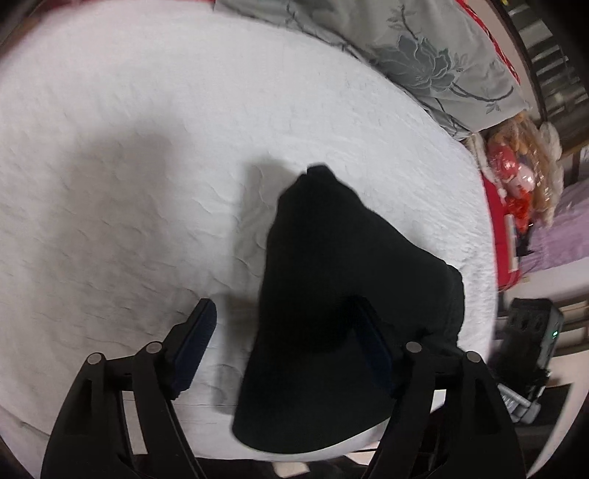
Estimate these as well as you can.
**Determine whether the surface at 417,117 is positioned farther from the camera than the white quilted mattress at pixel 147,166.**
yes

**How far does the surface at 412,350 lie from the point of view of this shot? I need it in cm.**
6.9 cm

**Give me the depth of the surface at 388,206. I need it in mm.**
205 mm

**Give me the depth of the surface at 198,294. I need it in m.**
0.116 m

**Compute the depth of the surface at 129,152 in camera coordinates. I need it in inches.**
4.4 in

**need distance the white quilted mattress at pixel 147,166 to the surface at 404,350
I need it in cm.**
16.3 cm

